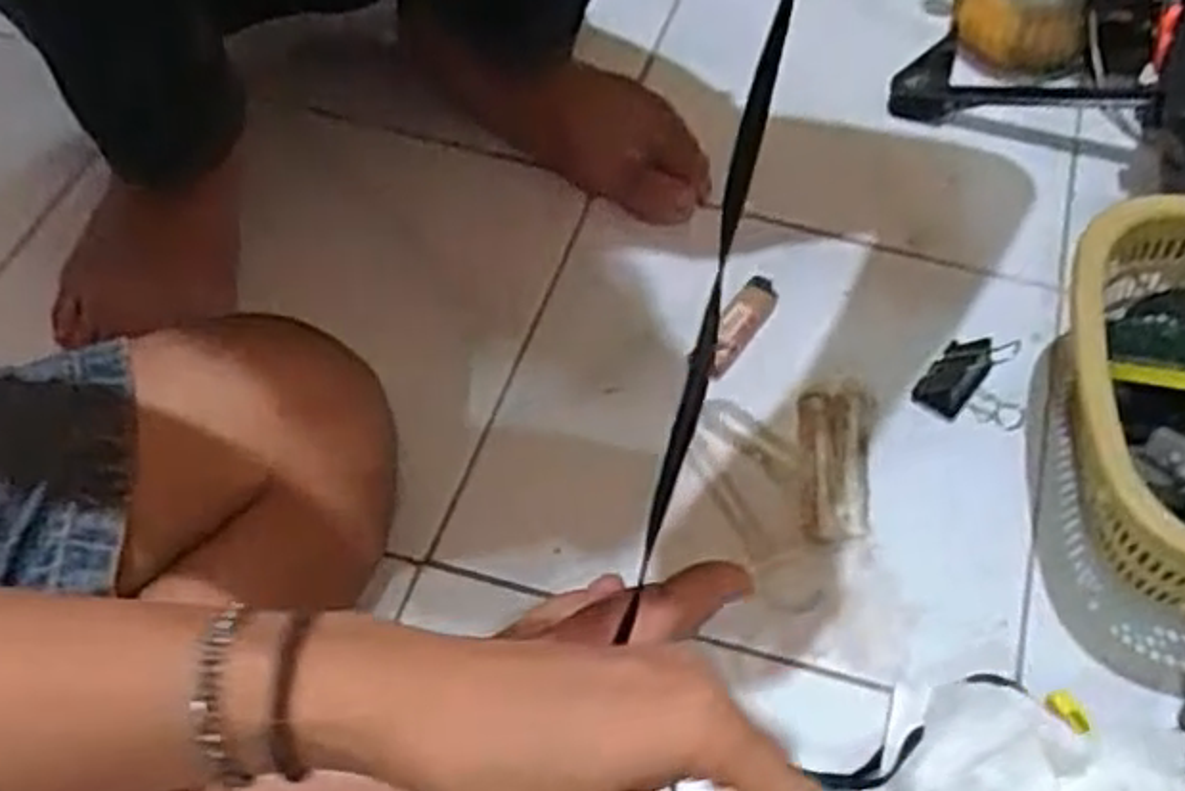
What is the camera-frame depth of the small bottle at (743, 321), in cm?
67.1
